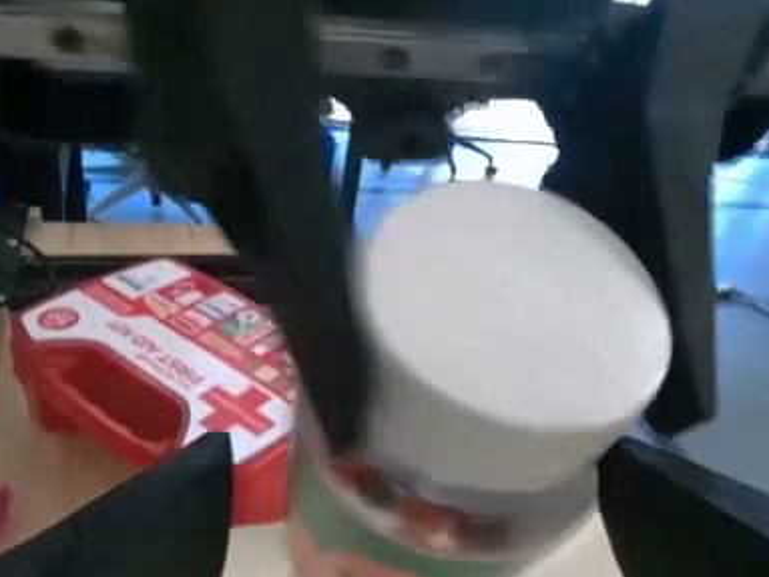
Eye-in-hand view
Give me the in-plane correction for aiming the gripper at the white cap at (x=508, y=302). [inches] right by 0.5, then up by 1.0
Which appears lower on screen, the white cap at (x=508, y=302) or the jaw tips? the jaw tips
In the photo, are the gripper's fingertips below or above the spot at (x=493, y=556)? above
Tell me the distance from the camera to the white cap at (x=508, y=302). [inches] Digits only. 4.0
